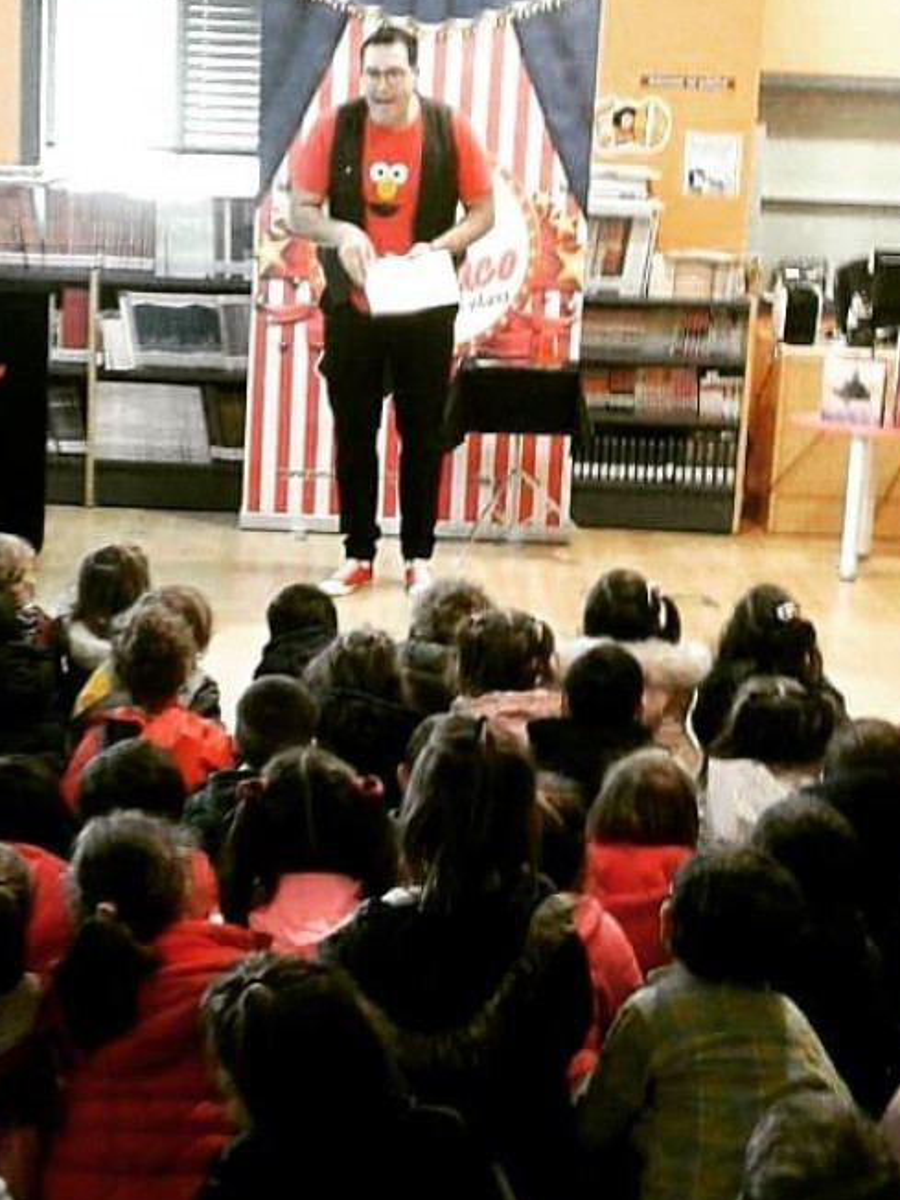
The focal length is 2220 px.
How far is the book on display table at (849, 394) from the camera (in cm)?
777.7
